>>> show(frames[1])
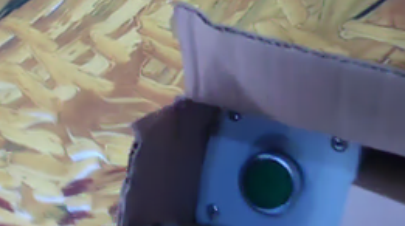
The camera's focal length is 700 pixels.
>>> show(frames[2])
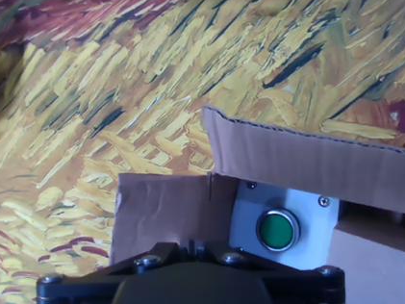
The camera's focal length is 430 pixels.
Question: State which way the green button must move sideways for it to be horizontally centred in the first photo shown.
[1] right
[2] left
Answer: [2]

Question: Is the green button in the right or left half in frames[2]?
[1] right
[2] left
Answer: [1]

